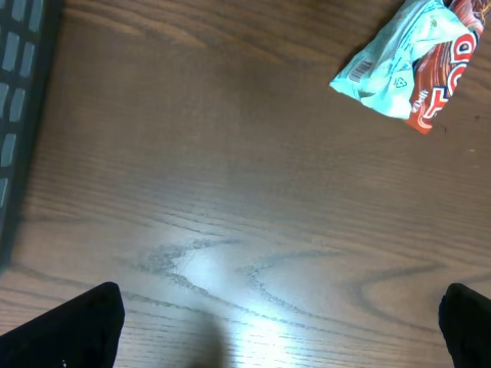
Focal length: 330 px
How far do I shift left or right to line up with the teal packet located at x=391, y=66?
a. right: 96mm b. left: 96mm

a

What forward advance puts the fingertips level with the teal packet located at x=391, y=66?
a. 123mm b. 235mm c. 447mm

b

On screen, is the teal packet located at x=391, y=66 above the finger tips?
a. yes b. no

a

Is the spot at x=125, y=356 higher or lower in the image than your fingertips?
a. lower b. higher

a

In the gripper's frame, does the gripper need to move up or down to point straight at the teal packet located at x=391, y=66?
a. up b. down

a

